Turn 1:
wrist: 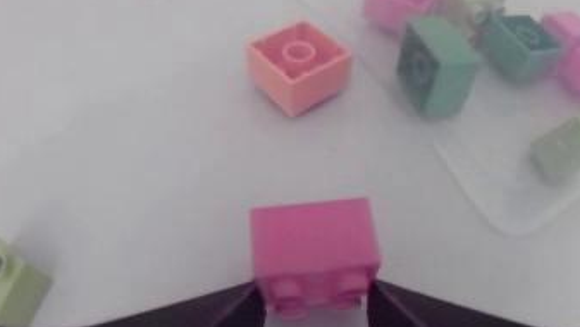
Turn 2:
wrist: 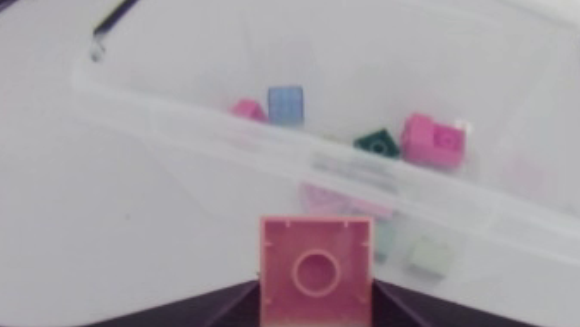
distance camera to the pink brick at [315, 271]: 4 in
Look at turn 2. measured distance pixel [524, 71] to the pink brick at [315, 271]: 17 in
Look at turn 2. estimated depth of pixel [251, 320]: 4 in
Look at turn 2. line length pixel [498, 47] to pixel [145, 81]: 17 in
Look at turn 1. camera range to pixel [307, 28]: 6 in
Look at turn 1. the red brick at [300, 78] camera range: 6 in
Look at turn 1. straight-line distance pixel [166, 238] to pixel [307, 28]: 4 in
